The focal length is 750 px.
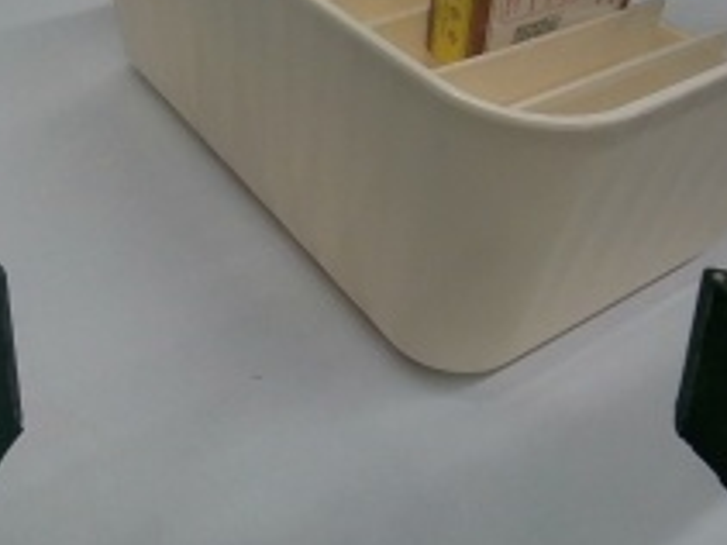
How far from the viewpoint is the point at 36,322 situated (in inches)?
8.12

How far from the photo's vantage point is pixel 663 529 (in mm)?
184

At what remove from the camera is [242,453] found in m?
0.185

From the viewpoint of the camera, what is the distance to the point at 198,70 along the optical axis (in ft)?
0.793

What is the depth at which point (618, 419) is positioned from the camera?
205 millimetres

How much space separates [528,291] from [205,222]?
0.373 ft

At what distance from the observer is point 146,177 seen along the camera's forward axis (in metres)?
0.256

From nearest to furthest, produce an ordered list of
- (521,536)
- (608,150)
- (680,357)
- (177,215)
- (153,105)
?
(608,150)
(521,536)
(680,357)
(177,215)
(153,105)

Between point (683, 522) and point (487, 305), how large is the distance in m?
0.070

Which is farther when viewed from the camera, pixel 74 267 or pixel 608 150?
pixel 74 267

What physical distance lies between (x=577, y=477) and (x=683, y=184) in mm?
75

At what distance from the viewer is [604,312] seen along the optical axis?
0.232m

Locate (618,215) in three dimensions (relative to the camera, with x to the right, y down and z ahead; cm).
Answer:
(5.7, -1.3, 17.5)

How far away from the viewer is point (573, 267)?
181 mm

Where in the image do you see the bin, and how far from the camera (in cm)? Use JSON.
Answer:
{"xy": [373, 170], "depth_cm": 17.5}

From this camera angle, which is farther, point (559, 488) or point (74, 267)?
point (74, 267)

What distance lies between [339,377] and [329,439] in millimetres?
20

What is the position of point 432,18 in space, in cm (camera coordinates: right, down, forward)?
(2.2, -8.4, 24.8)
